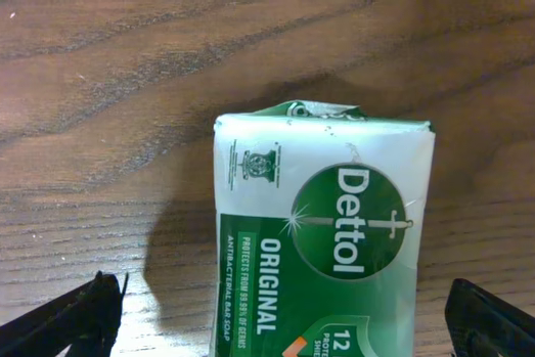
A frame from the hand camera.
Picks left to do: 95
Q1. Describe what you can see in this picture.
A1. A green and white packet of Dettol Original soap lies on a dark brown wood-grain surface, with the dark tips of your gripper showing at the lower left and right edges.

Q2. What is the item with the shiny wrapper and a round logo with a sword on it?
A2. A packet of Dettol bar soap

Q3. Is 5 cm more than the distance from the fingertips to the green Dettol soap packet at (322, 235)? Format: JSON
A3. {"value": true}

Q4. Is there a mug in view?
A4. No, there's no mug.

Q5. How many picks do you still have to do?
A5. 95 picks

